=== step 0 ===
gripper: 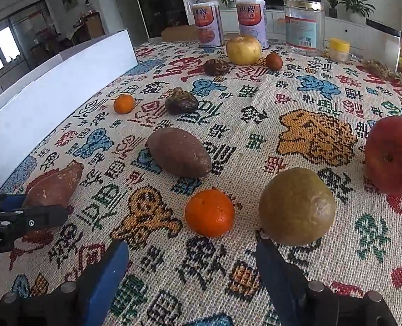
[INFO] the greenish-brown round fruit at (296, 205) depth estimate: 11.1 centimetres
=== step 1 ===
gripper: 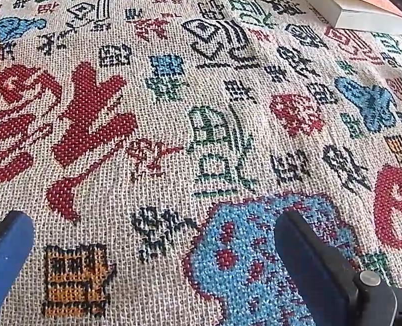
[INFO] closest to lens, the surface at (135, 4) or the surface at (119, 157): the surface at (119, 157)
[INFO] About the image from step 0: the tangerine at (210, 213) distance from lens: 13.6 centimetres
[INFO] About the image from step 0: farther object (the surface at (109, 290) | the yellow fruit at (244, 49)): the yellow fruit at (244, 49)
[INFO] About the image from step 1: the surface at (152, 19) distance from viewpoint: 22.1 centimetres
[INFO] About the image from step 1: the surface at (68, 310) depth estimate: 11.4 centimetres
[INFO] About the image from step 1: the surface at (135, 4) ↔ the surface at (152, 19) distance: 5.6 centimetres
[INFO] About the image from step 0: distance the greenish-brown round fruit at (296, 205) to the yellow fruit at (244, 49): 32.0 centimetres
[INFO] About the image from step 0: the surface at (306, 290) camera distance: 6.5 centimetres
